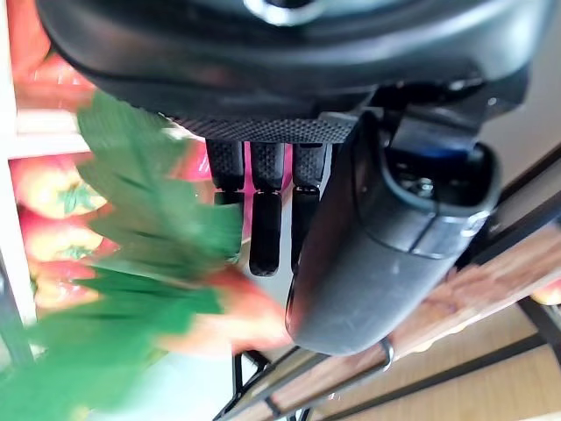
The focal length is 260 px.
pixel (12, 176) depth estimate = 21 cm.
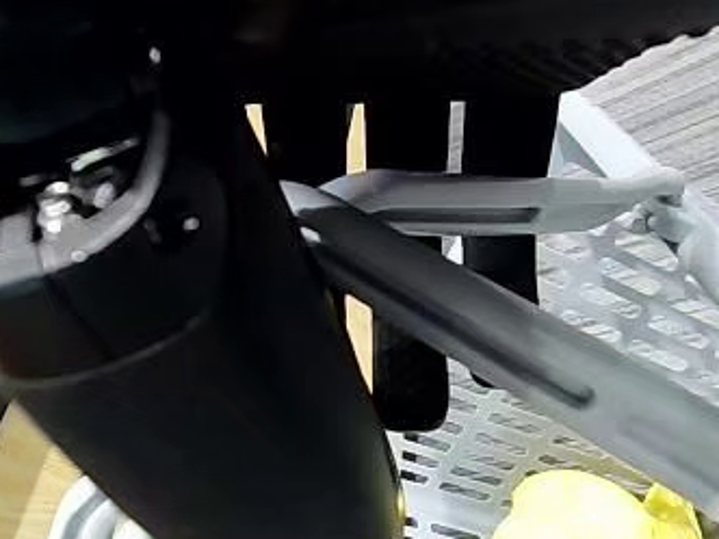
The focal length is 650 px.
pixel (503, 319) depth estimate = 8 cm.
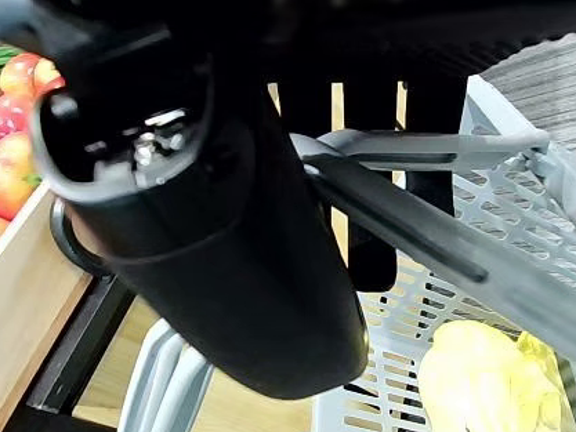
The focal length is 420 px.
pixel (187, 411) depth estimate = 17 cm.
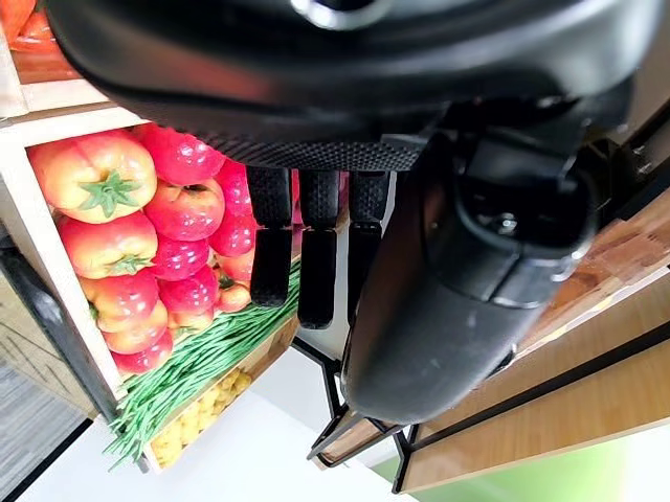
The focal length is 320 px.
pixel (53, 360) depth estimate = 60 cm.
